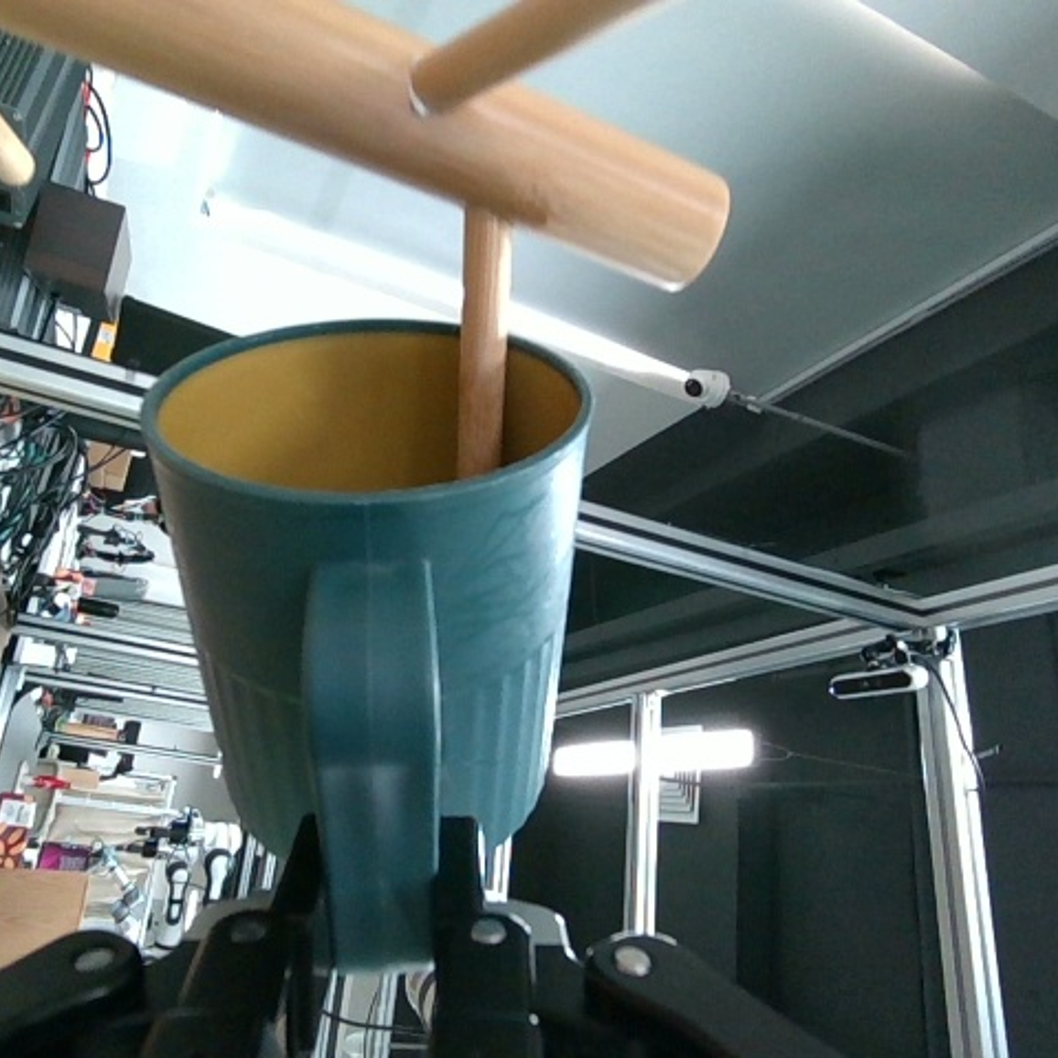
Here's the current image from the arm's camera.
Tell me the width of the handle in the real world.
0.017 metres
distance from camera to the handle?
0.108 metres
